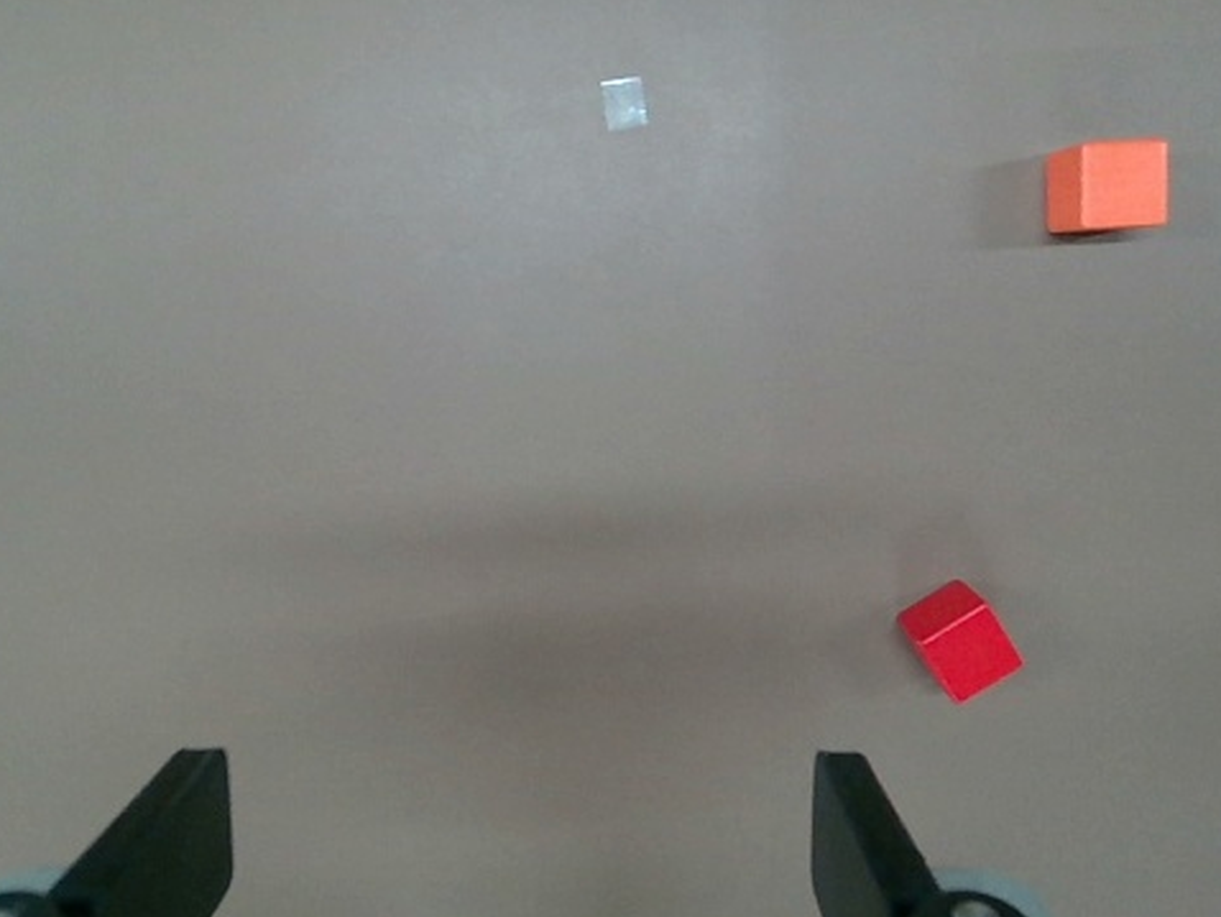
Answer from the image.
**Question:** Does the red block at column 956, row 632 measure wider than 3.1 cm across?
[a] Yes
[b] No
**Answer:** [a]

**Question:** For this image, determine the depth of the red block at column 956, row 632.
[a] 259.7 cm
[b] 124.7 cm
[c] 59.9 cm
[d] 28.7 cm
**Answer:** [c]

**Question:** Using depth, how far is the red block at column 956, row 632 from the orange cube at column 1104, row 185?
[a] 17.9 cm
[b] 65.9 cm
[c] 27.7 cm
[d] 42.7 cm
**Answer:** [c]

